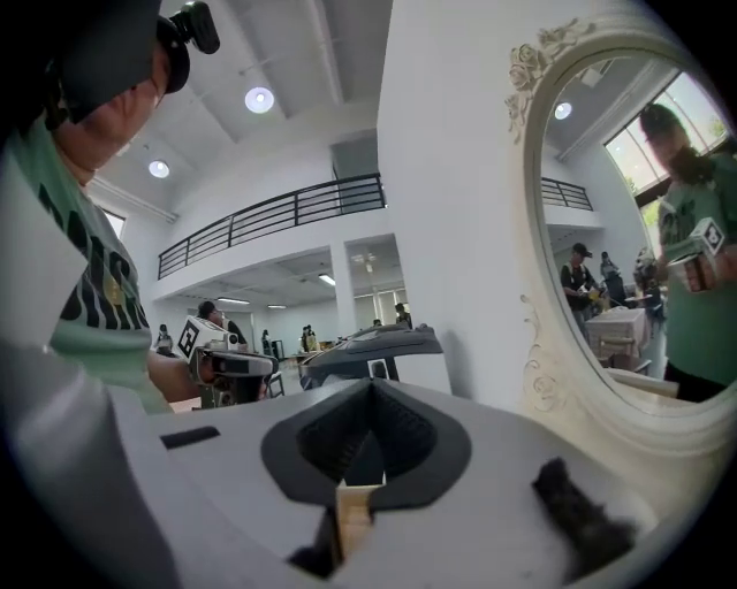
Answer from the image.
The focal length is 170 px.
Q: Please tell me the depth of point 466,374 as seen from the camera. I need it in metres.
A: 0.781
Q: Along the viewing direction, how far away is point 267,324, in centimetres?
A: 520.4
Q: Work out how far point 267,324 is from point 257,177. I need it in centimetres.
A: 432.7
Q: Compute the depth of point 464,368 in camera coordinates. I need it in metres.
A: 0.806
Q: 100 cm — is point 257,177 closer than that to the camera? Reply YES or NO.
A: NO
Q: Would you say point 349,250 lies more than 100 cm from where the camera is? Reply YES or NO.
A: YES
